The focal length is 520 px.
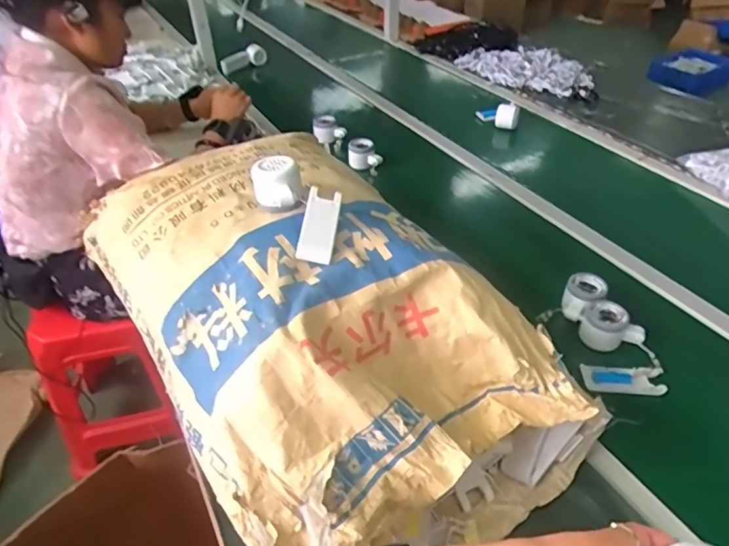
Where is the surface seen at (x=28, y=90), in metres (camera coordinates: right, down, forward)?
(-0.699, -0.380, 1.086)

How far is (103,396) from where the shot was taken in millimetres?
1929

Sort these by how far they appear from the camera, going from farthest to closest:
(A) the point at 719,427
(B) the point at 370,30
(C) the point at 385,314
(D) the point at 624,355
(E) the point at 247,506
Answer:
(B) the point at 370,30 → (A) the point at 719,427 → (D) the point at 624,355 → (C) the point at 385,314 → (E) the point at 247,506

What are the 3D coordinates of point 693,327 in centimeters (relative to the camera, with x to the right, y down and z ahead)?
(103.8, 17.3, 164.4)

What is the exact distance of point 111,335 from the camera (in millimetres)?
1358

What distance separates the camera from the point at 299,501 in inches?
18.90

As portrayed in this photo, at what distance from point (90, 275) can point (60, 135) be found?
0.324 meters

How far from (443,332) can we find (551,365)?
0.125 metres

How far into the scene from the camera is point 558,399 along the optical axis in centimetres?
54.7

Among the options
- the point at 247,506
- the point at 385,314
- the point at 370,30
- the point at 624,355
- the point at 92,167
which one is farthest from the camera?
the point at 370,30

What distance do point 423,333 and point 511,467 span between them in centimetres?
19.4

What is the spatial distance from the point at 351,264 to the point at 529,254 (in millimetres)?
1987

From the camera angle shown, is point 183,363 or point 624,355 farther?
point 624,355

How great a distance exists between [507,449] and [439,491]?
0.568ft

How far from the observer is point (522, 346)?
22.66 inches

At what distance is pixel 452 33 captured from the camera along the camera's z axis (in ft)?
7.122

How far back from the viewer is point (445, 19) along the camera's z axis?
2.134 metres

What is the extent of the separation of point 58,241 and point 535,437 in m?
1.092

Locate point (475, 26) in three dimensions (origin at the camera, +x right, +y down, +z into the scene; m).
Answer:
(0.469, -1.041, 2.200)

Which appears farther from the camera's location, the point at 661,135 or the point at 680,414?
the point at 680,414

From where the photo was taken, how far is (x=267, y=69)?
2071 mm

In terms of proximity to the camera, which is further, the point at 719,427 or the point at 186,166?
the point at 719,427

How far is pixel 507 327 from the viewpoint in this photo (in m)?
0.579
